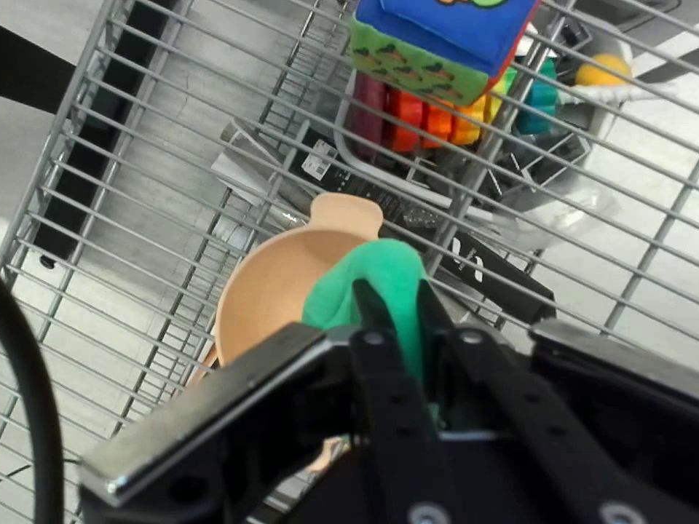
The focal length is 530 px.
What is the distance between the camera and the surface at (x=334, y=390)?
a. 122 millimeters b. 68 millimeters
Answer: a
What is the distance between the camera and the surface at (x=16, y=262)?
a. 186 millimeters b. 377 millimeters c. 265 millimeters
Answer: b
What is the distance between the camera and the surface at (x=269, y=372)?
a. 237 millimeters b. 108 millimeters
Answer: b
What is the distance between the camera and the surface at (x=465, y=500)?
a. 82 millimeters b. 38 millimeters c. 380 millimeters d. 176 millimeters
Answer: a
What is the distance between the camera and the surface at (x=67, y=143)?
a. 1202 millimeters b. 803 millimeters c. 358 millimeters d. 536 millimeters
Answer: c
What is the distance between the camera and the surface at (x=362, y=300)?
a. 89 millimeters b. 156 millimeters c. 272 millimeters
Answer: b
